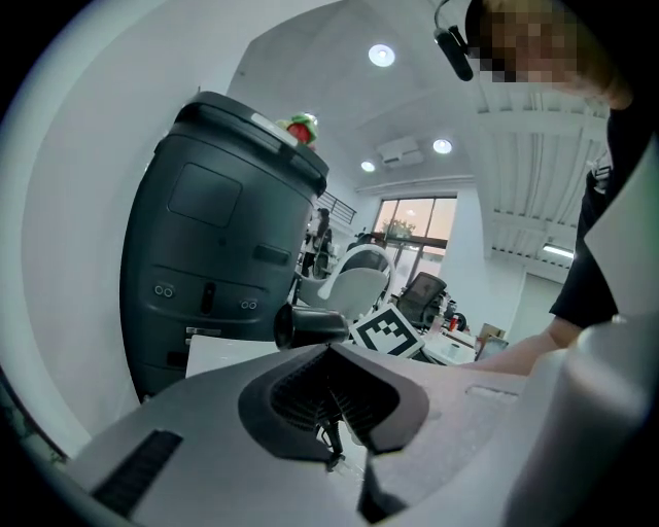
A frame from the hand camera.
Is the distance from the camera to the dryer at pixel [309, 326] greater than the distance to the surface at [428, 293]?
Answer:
no
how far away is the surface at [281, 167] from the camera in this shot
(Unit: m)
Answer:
0.39 meters
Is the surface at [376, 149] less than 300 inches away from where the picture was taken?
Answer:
yes
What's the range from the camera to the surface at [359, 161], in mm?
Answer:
5410 millimeters
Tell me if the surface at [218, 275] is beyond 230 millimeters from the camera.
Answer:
yes
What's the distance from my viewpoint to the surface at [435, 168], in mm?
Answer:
4112 millimeters
